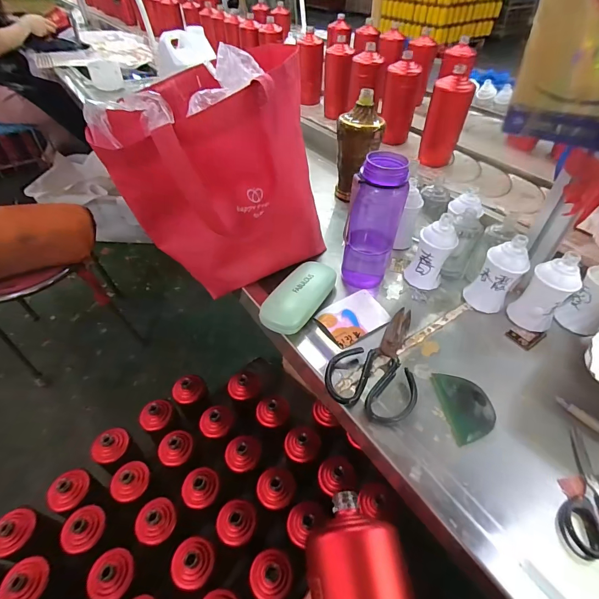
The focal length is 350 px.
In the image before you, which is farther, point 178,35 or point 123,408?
point 123,408

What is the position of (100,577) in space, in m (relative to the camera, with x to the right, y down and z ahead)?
(-0.346, 0.483, 0.606)

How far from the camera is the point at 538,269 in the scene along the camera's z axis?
0.48 metres

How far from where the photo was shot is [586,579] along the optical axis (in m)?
0.31

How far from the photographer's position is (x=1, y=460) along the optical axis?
36.44 inches

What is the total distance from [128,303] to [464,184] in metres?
1.32

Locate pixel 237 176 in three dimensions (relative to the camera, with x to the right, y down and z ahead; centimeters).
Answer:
(-7.7, -15.3, 43.6)

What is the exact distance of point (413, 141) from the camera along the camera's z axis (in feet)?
3.05

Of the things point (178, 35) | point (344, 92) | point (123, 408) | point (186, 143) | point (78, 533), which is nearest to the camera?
point (186, 143)

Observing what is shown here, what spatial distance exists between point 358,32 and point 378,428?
123.9cm

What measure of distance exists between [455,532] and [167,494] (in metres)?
0.77

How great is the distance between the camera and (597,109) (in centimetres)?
30.8

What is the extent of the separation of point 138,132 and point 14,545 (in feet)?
2.55

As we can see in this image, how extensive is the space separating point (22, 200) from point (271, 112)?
2191mm

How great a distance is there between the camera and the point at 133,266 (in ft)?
4.92

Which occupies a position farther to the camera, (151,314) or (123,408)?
(151,314)

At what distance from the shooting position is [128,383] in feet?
3.96

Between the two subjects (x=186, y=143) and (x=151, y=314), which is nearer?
(x=186, y=143)

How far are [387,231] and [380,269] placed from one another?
0.217 feet

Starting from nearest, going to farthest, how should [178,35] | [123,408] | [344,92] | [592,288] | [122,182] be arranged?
[122,182] < [592,288] < [178,35] < [344,92] < [123,408]

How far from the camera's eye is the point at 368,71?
85.1cm

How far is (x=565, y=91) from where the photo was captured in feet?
1.03

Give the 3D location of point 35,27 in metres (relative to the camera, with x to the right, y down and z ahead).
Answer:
(-1.169, -1.203, 1.545)
